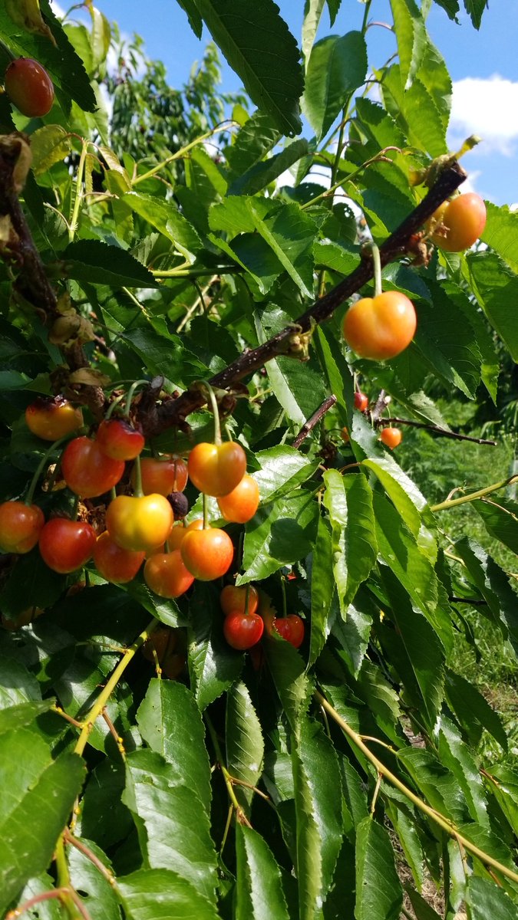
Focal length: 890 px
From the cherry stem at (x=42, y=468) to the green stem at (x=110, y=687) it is 79 millimetres.
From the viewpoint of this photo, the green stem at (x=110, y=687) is 308 millimetres away.
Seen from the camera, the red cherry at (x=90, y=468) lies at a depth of 264 millimetres.
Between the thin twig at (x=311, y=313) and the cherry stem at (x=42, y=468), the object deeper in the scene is the cherry stem.
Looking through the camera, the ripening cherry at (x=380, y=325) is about 236 millimetres away.
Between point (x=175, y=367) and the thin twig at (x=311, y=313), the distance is 91 millimetres.
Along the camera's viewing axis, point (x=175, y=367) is 332 millimetres out.
